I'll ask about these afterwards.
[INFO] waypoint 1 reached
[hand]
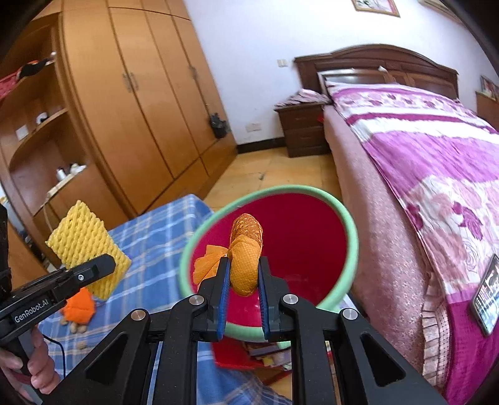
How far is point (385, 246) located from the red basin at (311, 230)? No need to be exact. 182 mm
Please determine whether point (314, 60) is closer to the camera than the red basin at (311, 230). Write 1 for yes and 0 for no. 0
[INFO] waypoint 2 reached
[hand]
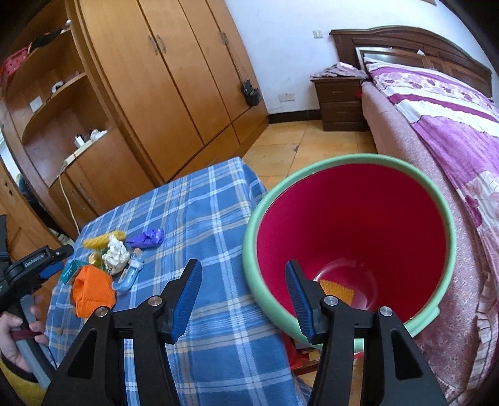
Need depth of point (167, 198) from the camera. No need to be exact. 403 mm
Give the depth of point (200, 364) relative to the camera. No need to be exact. 143 mm
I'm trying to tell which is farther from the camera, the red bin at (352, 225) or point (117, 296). the red bin at (352, 225)
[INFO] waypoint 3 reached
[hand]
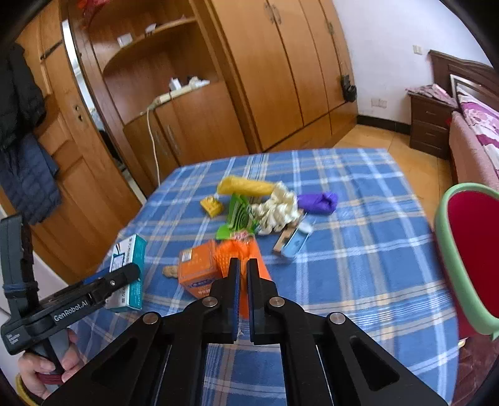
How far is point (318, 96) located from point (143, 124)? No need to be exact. 1138 mm
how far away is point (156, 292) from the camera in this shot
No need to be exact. 234 mm
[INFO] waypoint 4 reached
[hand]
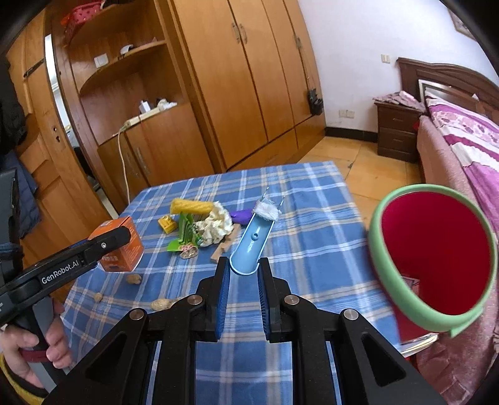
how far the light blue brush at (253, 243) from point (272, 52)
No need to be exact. 1444 mm
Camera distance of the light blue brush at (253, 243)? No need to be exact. 142 mm
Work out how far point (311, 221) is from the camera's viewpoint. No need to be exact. 286 mm
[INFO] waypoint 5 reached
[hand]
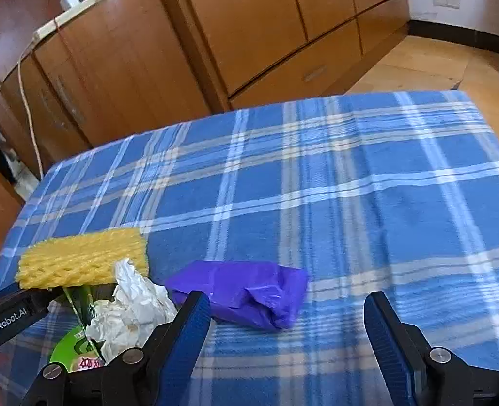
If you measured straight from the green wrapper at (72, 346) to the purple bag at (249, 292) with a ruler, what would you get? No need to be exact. 142 mm
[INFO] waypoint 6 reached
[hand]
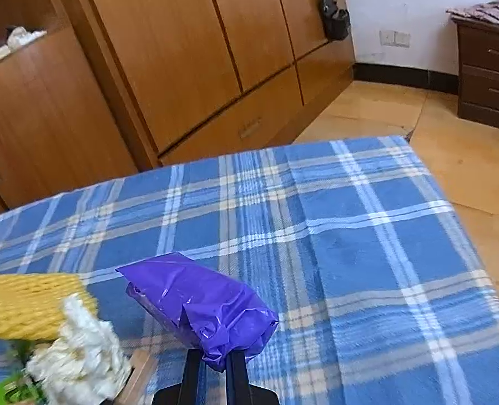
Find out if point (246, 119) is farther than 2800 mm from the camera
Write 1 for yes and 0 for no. 0
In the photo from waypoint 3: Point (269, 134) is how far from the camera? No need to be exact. 937 mm
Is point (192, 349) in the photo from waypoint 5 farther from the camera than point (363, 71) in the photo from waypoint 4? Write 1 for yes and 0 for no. 0
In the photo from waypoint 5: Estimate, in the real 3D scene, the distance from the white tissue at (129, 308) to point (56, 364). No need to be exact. 54 mm
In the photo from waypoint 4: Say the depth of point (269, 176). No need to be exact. 430 mm
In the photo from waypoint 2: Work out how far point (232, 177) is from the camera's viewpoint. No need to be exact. 371 mm
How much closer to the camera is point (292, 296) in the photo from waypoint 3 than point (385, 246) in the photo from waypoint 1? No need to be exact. 141 mm
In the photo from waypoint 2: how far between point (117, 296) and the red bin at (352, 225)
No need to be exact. 421 mm
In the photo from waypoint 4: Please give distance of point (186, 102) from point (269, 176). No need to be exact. 696 mm
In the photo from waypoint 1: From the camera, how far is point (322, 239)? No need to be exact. 311 mm
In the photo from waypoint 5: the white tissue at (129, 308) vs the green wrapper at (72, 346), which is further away the green wrapper
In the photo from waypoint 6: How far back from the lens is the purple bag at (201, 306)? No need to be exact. 116 mm
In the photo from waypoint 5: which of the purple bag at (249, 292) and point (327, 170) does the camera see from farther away point (327, 170)
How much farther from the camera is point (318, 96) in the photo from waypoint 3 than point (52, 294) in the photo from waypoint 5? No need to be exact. 949 mm
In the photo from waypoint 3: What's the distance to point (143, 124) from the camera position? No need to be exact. 758 mm
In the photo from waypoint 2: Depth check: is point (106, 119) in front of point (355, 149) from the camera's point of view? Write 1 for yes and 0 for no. 1
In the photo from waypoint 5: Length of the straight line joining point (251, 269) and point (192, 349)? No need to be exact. 55 mm
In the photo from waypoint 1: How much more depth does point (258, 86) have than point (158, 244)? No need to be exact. 1363 mm
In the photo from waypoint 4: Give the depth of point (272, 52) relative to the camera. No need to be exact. 993 mm
